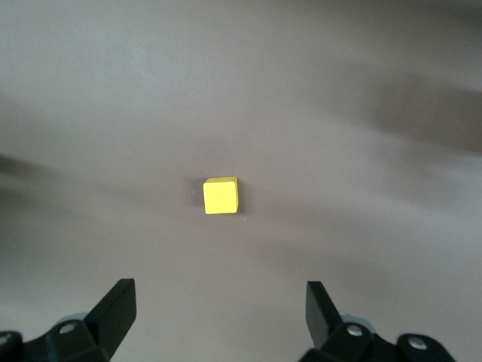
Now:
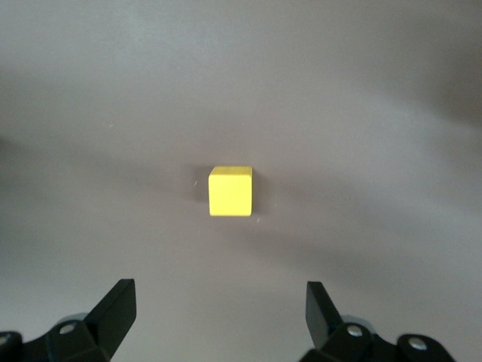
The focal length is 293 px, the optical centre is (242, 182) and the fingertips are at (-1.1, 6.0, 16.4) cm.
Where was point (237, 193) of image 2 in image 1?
[225, 194]
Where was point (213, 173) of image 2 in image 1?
[207, 182]
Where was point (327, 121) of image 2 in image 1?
[292, 139]
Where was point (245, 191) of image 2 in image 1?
[231, 192]
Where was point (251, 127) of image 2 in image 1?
[234, 146]
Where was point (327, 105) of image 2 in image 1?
[291, 127]
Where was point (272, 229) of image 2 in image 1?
[256, 225]
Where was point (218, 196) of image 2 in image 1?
[211, 198]
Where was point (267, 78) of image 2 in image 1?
[244, 109]
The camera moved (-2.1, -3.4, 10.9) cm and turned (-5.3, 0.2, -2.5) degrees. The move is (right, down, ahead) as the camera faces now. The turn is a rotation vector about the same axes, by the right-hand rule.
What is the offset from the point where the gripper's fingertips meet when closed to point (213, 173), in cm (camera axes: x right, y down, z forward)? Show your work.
In image 1: (207, 182)
Lens distortion: small
Corrected for the turn = (207, 182) rotated by (5.3, -0.2, 2.5) degrees = (206, 153)
Disparity in y = 153 − 173 = -20 px
Pixels from centre = 153 − 182 = -29 px
Depth = (focal length × move down − pixels from centre × move ahead) ÷ disparity = (293 × (-3.4) − (-29) × 10.9) ÷ (-20) = (-996.2 − (-316.1)) ÷ (-20) = -680.1 ÷ (-20) = 34.0 cm
Right of the camera = (x − centre x) × depth ÷ focal length = (213 − 242) × 34.0 ÷ 293 = -3.4 cm
Down from the camera = (y − centre y) × depth ÷ focal length = (173 − 182) × 34.0 ÷ 293 = -1.0 cm
From the fingertips = (right, down, depth) − fingertips = (-3.4, -1.0, 34.0) − (-1.1, 6.0, 16.4) = (-2.3, -7.0, 17.6) cm
Is that point where the fingertips would close? no
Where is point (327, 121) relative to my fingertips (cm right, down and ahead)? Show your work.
In image 1: (292, 139)
Lens distortion: small
Corrected for the turn = (292, 139) rotated by (5.3, -0.2, 2.5) degrees = (294, 113)
Disparity in x = 294 − 327 = -33 px
Pixels from centre = 294 − 242 = 52 px
Depth = (focal length × move right − pixels from centre × move ahead) ÷ disparity = (293 × (-2.1) − 52 × 10.9) ÷ (-33) = (-615.3 − 566.8) ÷ (-33) = -1182.1 ÷ (-33) = 35.8 cm
Right of the camera = (x − centre x) × depth ÷ focal length = (327 − 242) × 35.8 ÷ 293 = 10.4 cm
Down from the camera = (y − centre y) × depth ÷ focal length = (121 − 182) × 35.8 ÷ 293 = -7.5 cm
From the fingertips = (right, down, depth) − fingertips = (10.4, -7.5, 35.8) − (-1.1, 6.0, 16.4) = (11.5, -13.5, 19.4) cm
Is that point where the fingertips would close? no
